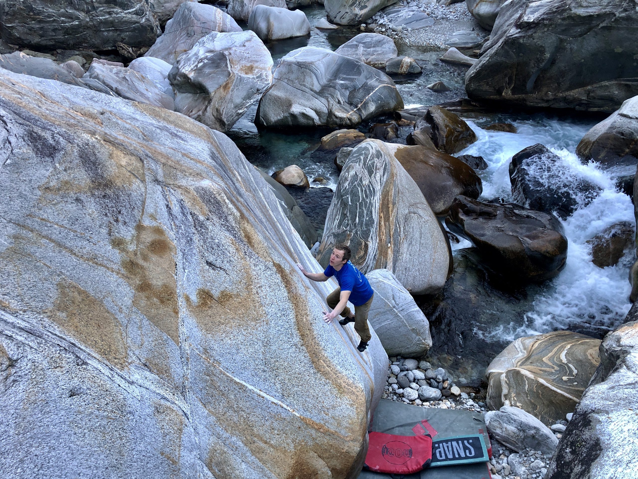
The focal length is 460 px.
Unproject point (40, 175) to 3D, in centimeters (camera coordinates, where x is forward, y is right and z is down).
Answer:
(347, -208, -48)

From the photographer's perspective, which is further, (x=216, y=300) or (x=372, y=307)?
(x=372, y=307)

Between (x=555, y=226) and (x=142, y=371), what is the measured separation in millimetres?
7429

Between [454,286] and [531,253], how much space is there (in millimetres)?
1356

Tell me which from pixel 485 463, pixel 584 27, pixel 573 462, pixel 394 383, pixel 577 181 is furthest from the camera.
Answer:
pixel 584 27

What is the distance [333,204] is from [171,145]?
396 centimetres

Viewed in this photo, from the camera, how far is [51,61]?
396 inches

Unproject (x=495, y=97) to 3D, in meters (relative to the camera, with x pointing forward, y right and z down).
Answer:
(13.52, 5.15, -4.14)

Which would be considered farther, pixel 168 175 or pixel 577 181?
pixel 577 181

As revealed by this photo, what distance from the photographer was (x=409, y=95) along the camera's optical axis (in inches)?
585

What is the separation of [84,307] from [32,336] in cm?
40

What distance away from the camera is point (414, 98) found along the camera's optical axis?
14.6m

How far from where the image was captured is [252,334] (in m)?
3.98

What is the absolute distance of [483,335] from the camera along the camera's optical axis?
7.23 meters

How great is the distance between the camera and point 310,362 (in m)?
4.07

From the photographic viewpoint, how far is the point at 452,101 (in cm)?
1420

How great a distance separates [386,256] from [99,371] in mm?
4706

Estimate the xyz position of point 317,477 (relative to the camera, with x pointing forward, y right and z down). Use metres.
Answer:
(4.11, -0.01, 2.10)

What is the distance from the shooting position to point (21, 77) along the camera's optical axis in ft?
13.4

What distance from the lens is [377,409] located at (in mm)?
5531

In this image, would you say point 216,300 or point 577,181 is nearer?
point 216,300

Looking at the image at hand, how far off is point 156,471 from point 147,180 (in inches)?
90.0

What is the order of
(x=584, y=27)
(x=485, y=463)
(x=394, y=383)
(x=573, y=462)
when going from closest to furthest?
(x=573, y=462) → (x=485, y=463) → (x=394, y=383) → (x=584, y=27)
